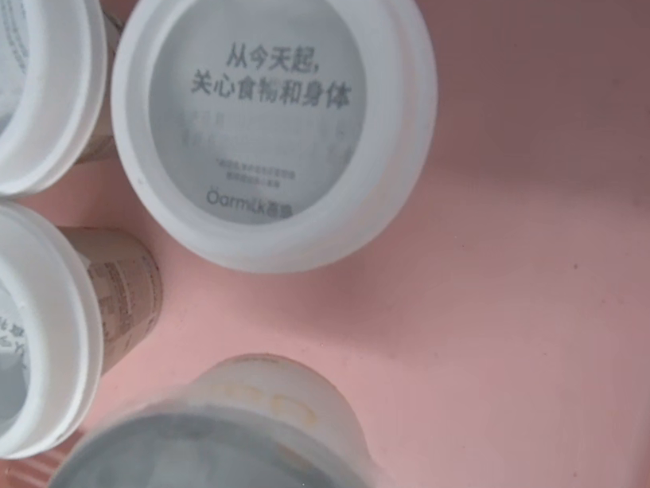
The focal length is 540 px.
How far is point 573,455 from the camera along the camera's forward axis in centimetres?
18.6

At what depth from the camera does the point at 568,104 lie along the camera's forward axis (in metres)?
0.171

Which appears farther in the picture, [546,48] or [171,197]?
[546,48]

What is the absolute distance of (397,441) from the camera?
0.196m

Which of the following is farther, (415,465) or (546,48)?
(415,465)

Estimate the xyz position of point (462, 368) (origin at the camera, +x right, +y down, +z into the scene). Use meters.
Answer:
(0.042, 0.037, 0.188)

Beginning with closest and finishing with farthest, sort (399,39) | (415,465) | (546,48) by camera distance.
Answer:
(399,39)
(546,48)
(415,465)

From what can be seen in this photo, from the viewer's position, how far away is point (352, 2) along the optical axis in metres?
0.103

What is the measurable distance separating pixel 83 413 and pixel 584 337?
150mm

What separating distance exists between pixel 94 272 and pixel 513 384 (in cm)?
13.6

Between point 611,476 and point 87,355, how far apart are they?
0.160 m

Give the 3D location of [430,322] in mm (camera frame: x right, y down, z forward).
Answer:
(32, 24, 188)

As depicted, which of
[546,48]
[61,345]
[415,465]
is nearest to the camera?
[61,345]

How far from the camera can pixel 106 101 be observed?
134 millimetres

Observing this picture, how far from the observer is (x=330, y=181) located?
11.4cm

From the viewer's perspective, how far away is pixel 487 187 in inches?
7.03

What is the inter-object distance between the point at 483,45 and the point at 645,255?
7.2cm

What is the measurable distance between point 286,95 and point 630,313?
123 millimetres

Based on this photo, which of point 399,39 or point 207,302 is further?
point 207,302

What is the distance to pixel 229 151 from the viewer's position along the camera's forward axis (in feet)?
0.380

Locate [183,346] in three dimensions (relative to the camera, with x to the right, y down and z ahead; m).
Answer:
(-0.057, 0.038, 0.206)

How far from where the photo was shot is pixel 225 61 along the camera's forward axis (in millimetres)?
112
